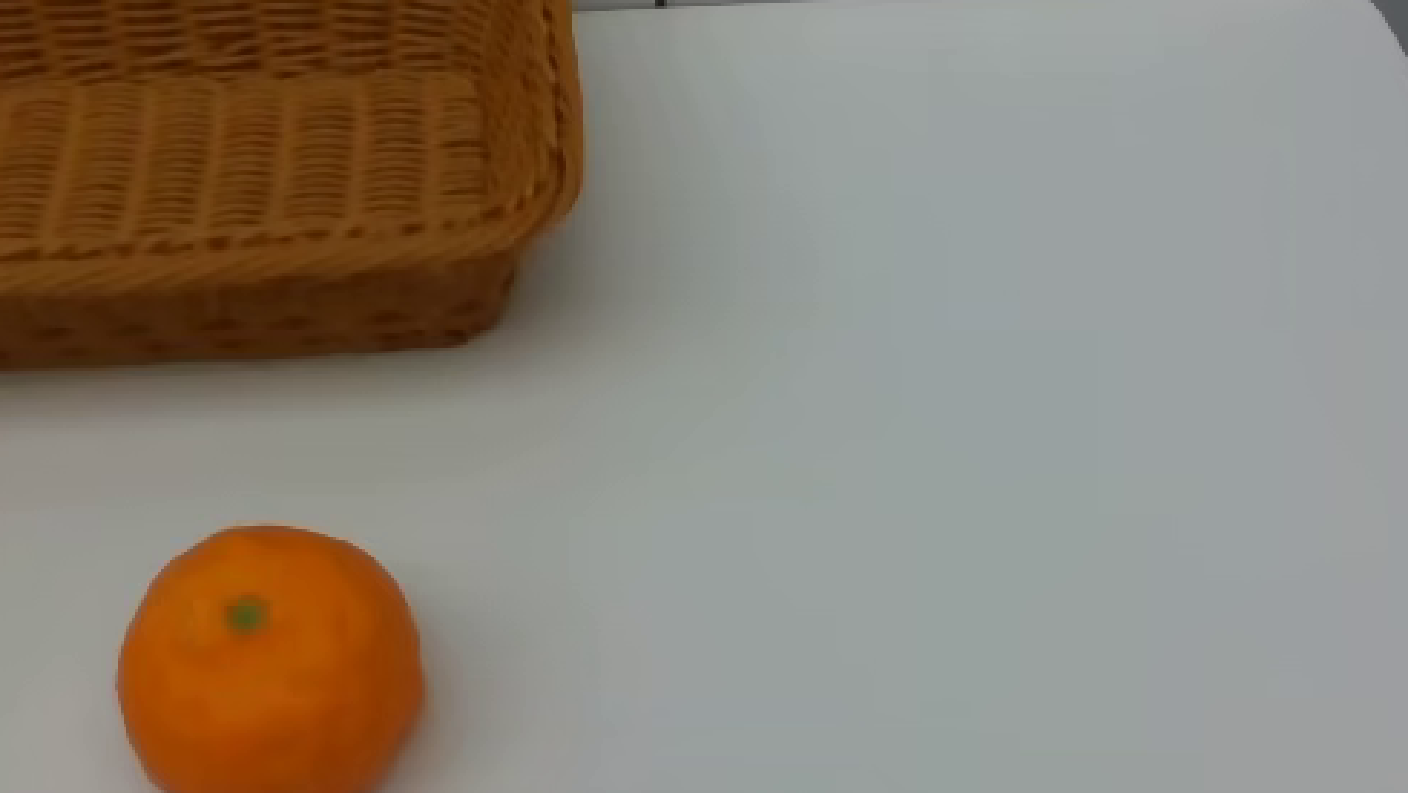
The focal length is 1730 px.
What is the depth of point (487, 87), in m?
0.621
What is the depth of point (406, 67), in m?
0.642
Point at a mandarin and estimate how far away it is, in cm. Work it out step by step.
Location: (271, 673)
Edge pixels: (132, 623), (412, 728)
Span in pixels = sqrt((412 - 132)^2 + (728 - 623)^2) = 299 px
Actual span: about 7.3 cm
Depth = focal length * actual span / span in pixels = 1730 * 7.3 / 299 = 42.2 cm
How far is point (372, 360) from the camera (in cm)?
55.4
